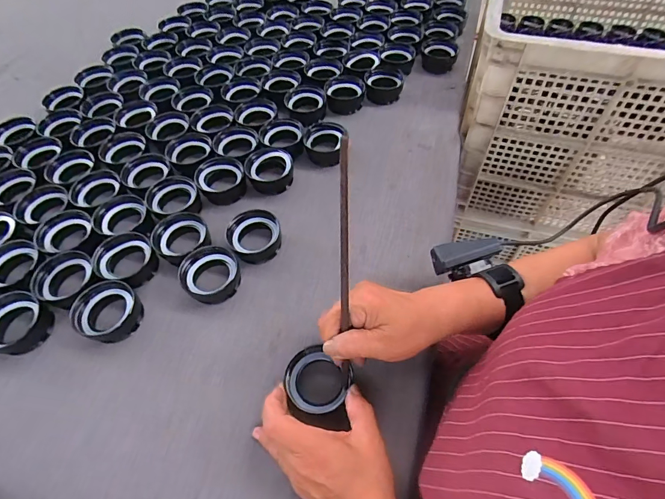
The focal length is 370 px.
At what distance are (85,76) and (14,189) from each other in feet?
0.873

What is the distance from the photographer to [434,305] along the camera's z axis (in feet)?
1.097

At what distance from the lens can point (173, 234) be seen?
513 millimetres

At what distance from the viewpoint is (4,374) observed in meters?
0.417

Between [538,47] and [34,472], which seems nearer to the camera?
[34,472]

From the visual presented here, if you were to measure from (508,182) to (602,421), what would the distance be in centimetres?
67.7

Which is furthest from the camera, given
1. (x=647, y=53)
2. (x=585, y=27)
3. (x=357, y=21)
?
(x=585, y=27)

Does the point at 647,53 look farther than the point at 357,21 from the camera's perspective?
No

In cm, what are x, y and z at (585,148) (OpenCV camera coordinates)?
(44.8, -17.9, 65.0)

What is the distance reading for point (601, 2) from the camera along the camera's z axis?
2.774 ft

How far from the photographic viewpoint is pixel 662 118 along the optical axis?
0.567 m

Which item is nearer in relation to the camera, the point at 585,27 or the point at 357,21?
the point at 357,21

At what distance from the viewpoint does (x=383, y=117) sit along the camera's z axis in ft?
2.110

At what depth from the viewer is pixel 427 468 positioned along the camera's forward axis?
288mm

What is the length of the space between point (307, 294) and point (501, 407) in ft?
0.860

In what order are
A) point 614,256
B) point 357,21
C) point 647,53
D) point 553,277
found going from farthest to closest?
point 357,21 → point 647,53 → point 553,277 → point 614,256

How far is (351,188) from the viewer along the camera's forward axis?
57.1 centimetres

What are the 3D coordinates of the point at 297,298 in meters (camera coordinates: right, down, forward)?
(-0.042, 0.060, 0.455)

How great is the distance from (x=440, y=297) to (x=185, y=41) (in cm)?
74.2

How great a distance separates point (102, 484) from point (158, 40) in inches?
31.16

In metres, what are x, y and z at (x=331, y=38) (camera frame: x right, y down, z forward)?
(0.000, -0.421, 0.756)

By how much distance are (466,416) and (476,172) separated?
62.1cm

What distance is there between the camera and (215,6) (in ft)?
2.812
